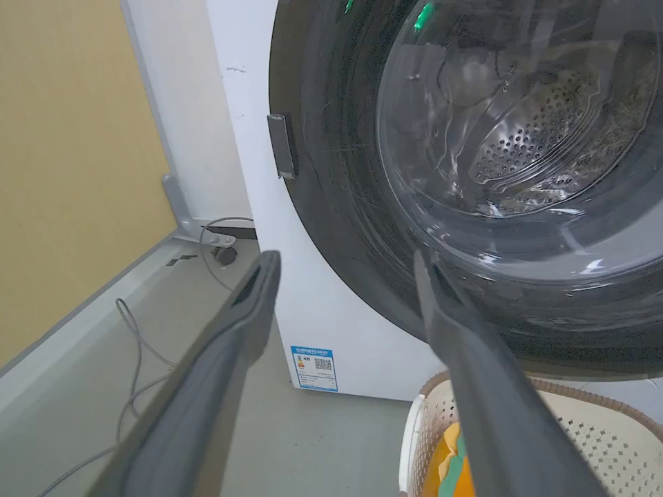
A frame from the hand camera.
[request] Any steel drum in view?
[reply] yep
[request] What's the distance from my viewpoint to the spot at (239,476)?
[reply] 53.3 cm
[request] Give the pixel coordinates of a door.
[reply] (330,207)
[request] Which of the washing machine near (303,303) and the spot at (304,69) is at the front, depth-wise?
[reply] the spot at (304,69)
